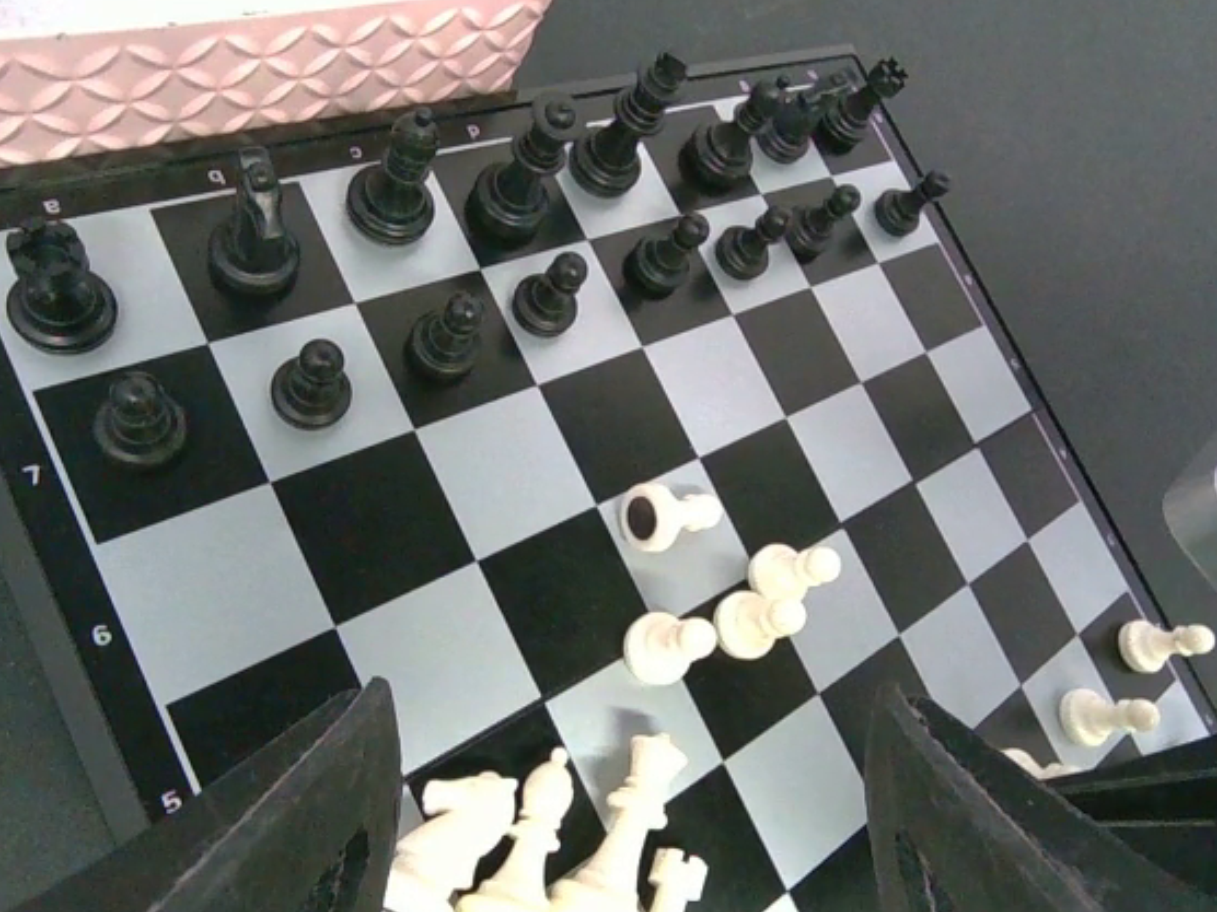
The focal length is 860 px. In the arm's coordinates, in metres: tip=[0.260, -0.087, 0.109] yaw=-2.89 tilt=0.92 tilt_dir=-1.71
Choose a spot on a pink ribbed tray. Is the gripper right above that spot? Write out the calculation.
Pink ribbed tray: pixel (12, 99)
Going straight down, the gripper lands at: (439, 757)
Offset right in the picture ≈ -0.095 m
Offset up in the picture ≈ 0.110 m
Picture right, in the arm's axes = (cos(yaw), sin(yaw)) = (cos(-2.89), sin(-2.89)) = (-0.969, -0.249)
Picture up, in the arm's axes = (-sin(yaw), cos(yaw)) = (0.249, -0.969)
Move = offset right · picture right + offset up · picture up = -0.095 · (-0.969, -0.249) + 0.110 · (0.249, -0.969) = (0.119, -0.083) m
Goal = tip + move = (0.260, -0.087) + (0.119, -0.083) = (0.379, -0.170) m
Length of the move = √(0.119² + (-0.083)²) = 0.145 m
Lined up (within 0.02 m)? 0.145 ≥ 0.02, so no
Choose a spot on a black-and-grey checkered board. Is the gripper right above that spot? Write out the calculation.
Black-and-grey checkered board: pixel (425, 545)
Going straight down, the gripper lands at: (439, 757)
Offset right in the picture ≈ -0.008 m
Offset up in the picture ≈ 0.042 m
Picture right, in the arm's axes = (cos(yaw), sin(yaw)) = (cos(-2.89), sin(-2.89)) = (-0.969, -0.249)
Picture up, in the arm's axes = (-sin(yaw), cos(yaw)) = (0.249, -0.969)
Move = offset right · picture right + offset up · picture up = -0.008 · (-0.969, -0.249) + 0.042 · (0.249, -0.969) = (0.018, -0.039) m
Goal = tip + move = (0.260, -0.087) + (0.018, -0.039) = (0.278, -0.126) m
Length of the move = √(0.018² + (-0.039)²) = 0.043 m
Lined up (within 0.02 m)? 0.043 ≥ 0.02, so no
